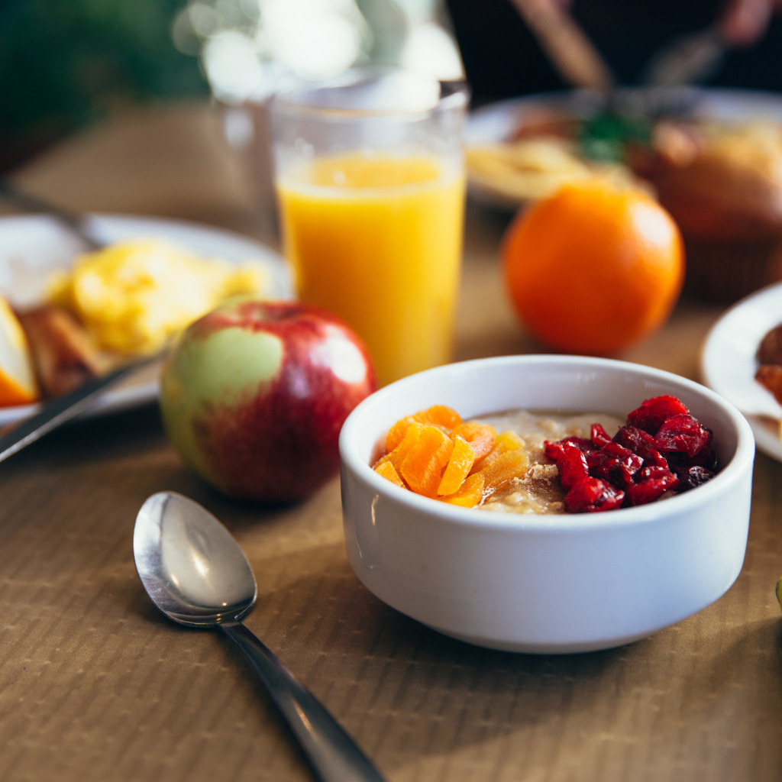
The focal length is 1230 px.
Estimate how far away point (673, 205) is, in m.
0.58
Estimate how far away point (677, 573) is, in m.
0.35
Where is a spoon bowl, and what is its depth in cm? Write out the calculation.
Pixel: (191, 562)
Endpoints: (145, 502), (234, 620)
Size in pixels = sqrt((234 - 145)^2 + (620 - 502)^2) = 148 px
Physical size ≈ 4.8 cm
Distance from the camera = focal length * physical size / size in pixels = 1230 * 4.8 / 148 = 39.9 cm
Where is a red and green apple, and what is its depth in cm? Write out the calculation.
Pixel: (263, 397)
Endpoints: (185, 461), (347, 327)
Size in pixels = sqrt((347 - 185)^2 + (461 - 327)^2) = 210 px
Physical size ≈ 7.4 cm
Distance from the camera = focal length * physical size / size in pixels = 1230 * 7.4 / 210 = 43.3 cm
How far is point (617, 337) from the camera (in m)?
0.54
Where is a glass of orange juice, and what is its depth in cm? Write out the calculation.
Pixel: (377, 208)
Endpoints: (353, 75), (402, 376)
Size in pixels = sqrt((402 - 353)^2 + (376 - 75)^2) = 305 px
Physical size ≈ 12.8 cm
Distance from the camera = focal length * physical size / size in pixels = 1230 * 12.8 / 305 = 51.6 cm
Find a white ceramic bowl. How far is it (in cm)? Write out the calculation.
Pixel: (536, 550)
Endpoints: (343, 509), (746, 528)
Size in pixels = sqrt((746 - 343)^2 + (528 - 509)^2) = 403 px
Physical size ≈ 11.5 cm
Distance from the camera = focal length * physical size / size in pixels = 1230 * 11.5 / 403 = 35.1 cm
